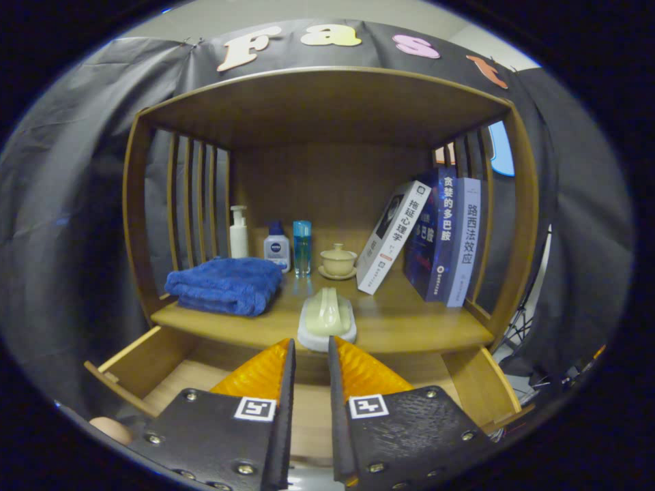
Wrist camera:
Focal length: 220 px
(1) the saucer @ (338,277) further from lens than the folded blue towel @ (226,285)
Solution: yes
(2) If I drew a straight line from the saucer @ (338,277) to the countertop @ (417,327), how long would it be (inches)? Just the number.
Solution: 8.5
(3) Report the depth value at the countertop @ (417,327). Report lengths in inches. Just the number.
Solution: 11.1
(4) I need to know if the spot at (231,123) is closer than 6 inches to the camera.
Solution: no
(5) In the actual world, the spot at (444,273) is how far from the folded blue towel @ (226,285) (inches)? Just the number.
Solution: 13.8
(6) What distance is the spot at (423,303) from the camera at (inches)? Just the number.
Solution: 14.1
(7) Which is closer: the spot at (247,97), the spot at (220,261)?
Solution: spot at (247,97)
